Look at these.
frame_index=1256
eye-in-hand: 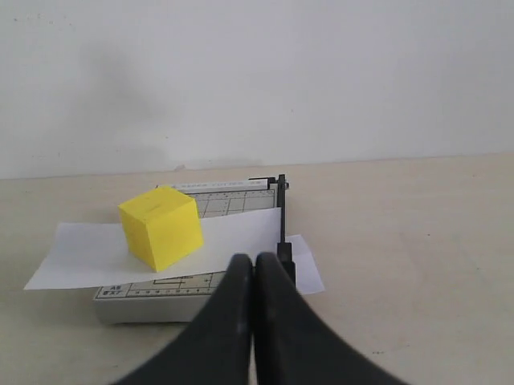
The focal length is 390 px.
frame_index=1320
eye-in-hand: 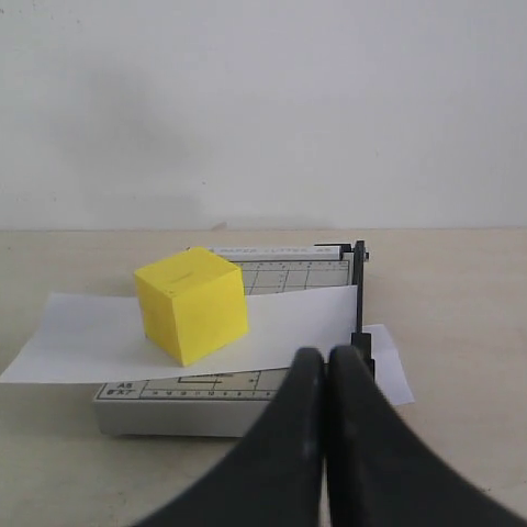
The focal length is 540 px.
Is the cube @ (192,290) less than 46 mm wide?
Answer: no
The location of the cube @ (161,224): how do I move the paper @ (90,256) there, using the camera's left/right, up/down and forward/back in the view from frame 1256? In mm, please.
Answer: right: 93, up: 42, back: 51
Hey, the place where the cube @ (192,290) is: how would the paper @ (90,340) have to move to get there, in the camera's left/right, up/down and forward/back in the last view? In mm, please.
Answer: right: 95, up: 46, back: 51
